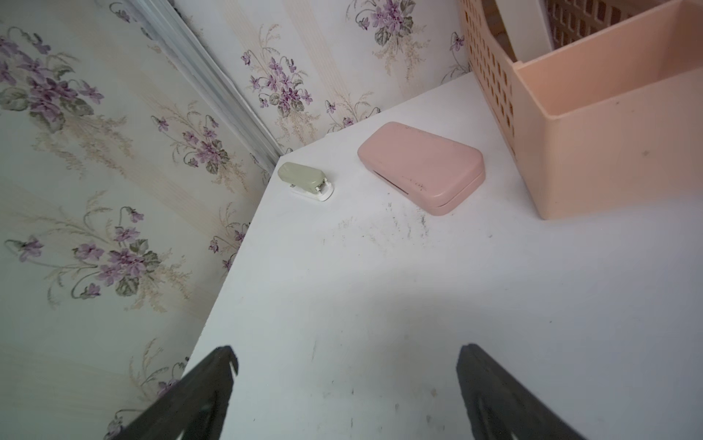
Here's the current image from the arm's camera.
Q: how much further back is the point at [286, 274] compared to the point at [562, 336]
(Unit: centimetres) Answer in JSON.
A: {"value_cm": 15.8}
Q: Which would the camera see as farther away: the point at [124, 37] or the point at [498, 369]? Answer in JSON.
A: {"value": "point at [124, 37]"}
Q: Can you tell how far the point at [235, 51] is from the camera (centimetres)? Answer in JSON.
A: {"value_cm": 43.2}
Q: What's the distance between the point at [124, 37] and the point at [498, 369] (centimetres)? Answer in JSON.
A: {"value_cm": 56.0}
